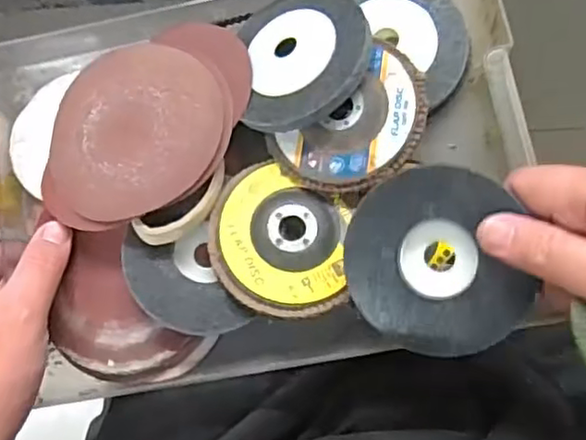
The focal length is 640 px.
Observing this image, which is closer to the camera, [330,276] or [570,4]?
[330,276]

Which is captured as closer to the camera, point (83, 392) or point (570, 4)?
point (83, 392)

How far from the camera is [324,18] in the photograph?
378mm

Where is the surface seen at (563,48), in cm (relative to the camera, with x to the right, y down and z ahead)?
(47.4, -30.1, 111.3)

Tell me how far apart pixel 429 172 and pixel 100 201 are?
190 millimetres

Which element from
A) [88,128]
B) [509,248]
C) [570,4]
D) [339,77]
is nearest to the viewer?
[509,248]

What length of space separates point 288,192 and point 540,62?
91.6 cm

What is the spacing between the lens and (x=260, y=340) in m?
0.39

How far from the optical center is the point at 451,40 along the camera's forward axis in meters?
0.39

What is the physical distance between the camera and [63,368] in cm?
39.8

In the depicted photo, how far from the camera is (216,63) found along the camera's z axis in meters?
0.39

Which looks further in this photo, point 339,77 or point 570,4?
point 570,4

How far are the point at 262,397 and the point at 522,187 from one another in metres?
0.19

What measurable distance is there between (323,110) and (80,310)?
192mm

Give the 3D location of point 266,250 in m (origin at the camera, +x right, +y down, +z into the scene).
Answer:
(-0.015, 0.018, 0.368)

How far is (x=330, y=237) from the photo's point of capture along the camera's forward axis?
14.63 inches

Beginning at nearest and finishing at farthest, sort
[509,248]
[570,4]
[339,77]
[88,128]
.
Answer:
[509,248] < [339,77] < [88,128] < [570,4]

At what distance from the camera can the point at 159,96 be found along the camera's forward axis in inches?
15.17

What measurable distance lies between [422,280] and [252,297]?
9.5cm

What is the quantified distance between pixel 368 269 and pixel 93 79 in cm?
21.3

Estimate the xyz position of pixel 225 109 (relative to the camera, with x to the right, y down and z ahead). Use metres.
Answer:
(-0.041, -0.066, 0.377)

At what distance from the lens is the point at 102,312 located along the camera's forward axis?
38.8 cm

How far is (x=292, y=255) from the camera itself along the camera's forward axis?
36.5cm
